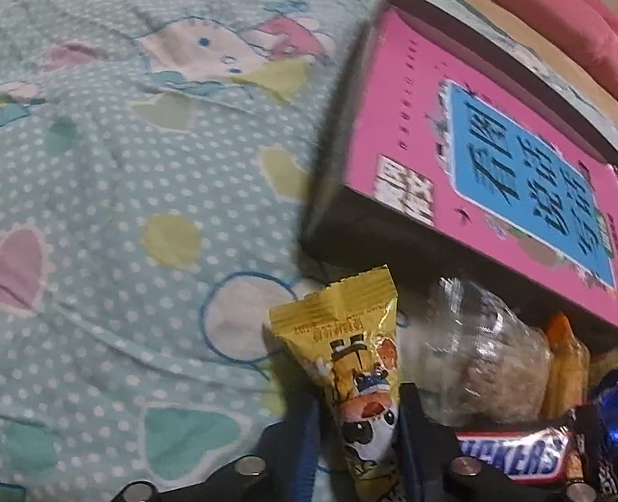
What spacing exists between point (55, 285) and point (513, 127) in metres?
0.294

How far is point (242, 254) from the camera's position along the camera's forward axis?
0.125 metres

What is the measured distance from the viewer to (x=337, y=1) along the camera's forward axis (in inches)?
9.10

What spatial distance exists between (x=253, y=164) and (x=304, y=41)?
10.2 cm

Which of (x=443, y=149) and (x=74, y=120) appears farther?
(x=443, y=149)

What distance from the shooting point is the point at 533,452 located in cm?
9.7

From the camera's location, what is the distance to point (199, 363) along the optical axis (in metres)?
0.106

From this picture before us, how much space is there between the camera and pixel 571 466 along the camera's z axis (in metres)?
0.093

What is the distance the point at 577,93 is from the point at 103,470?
58.4cm

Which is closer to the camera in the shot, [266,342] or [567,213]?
[266,342]

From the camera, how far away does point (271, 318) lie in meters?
0.110

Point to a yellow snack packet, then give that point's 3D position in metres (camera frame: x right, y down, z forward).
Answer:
[352, 362], at (0.011, 0.029, 0.095)

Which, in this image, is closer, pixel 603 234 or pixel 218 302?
pixel 218 302

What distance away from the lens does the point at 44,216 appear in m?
0.111

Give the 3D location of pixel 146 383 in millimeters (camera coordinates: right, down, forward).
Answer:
(-50, 37, 100)

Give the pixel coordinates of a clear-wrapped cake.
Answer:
[481, 356]

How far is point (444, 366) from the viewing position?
116mm

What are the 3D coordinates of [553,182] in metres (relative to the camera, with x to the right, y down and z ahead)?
(0.176, -0.057, 0.232)

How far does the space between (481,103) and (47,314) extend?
0.927 feet
